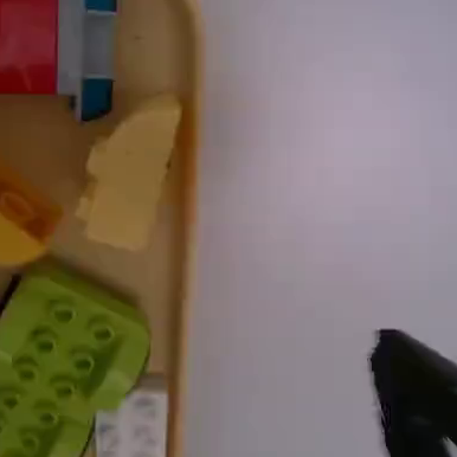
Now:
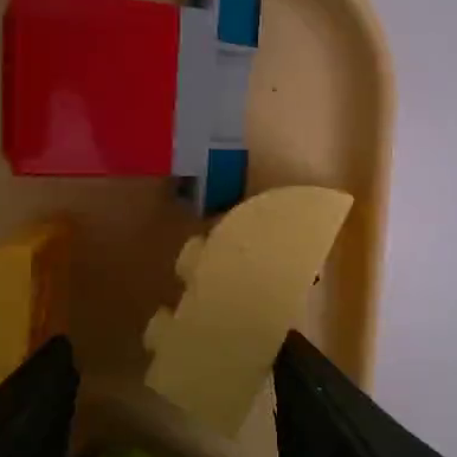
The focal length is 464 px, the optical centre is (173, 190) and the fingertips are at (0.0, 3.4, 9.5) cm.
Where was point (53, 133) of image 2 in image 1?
out of view
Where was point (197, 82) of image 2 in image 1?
[71, 36]
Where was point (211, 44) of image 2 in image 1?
[80, 11]
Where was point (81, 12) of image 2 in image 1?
out of view
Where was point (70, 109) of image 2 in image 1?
out of view
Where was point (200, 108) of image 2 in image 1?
[74, 52]
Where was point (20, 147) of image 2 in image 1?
out of view
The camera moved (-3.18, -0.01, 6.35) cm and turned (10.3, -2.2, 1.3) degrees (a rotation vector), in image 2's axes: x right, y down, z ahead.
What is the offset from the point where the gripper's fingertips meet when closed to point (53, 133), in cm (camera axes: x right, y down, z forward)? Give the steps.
Match in image 1: out of view, so can't triangulate
Depth by eye ≈ 8.2 cm
Right of the camera = (x - centre x) × depth / focal length = (53 - 173) × 8.2 / 464 = -2.1 cm
Down from the camera = (y - centre y) × depth / focal length = (133 - 190) × 8.2 / 464 = -1.0 cm
Offset = (right, down, depth) - fingertips = (-2.1, -1.0, 8.2) - (0.0, 3.4, 9.5) = (-2.1, -4.4, -1.3) cm
Would the fingertips close on that exact spot? no
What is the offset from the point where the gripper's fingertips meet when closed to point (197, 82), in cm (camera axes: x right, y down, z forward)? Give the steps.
Match in image 1: (71, 36)
Lens distortion: small
Corrected for the turn = (71, 36) rotated by (-10.3, 2.2, -1.3) degrees = (91, 127)
Parallax in x = 91 - 197 = -106 px
Pixels from centre = 91 - 173 = -82 px
Depth = (focal length × move right - pixels from centre × move ahead) / parallax = (464 × (-3.18) - (-82) × 6.35) / (-106) = (-1475.52 - (-520.7)) / (-106) = -954.82 / (-106) = 9.0 cm
Right of the camera = (x - centre x) × depth / focal length = (197 - 173) × 9.0 / 464 = 0.5 cm
Down from the camera = (y - centre y) × depth / focal length = (82 - 190) × 9.0 / 464 = -2.1 cm
Offset = (right, down, depth) - fingertips = (0.5, -2.1, 9.0) - (0.0, 3.4, 9.5) = (0.5, -5.5, -0.5) cm
Would the fingertips close on that exact spot? no
